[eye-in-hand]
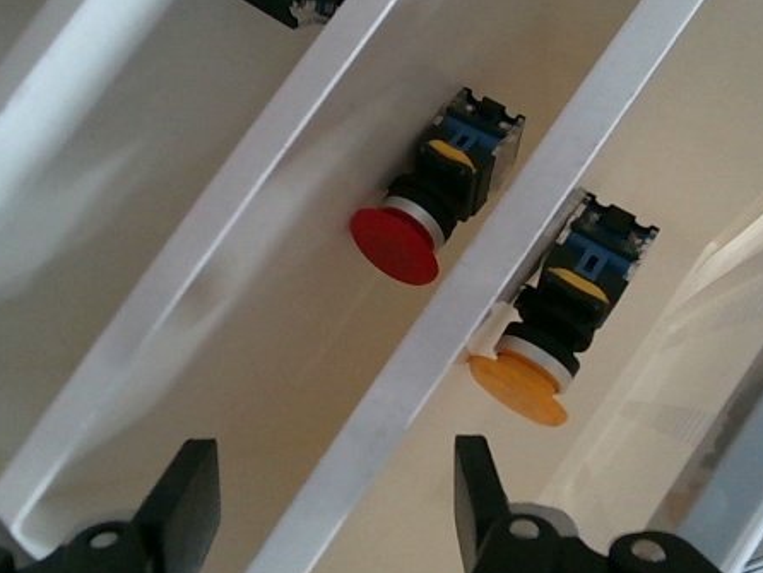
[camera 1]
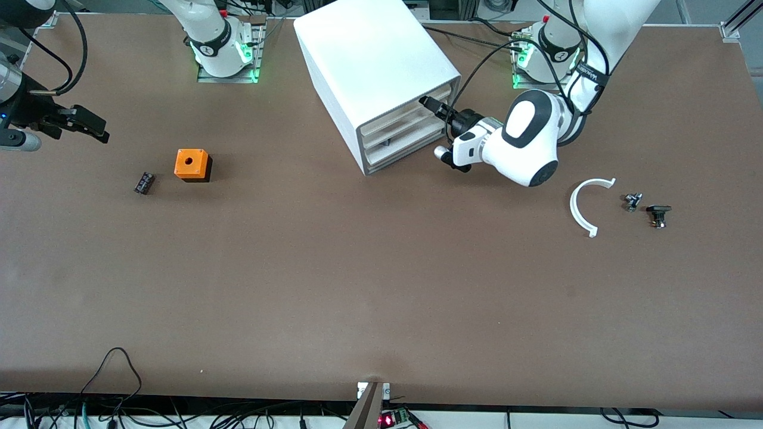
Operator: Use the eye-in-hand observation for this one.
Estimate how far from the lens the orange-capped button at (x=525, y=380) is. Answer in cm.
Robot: 23.0 cm.
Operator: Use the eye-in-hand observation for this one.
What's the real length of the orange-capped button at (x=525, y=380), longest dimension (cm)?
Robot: 3.8 cm.
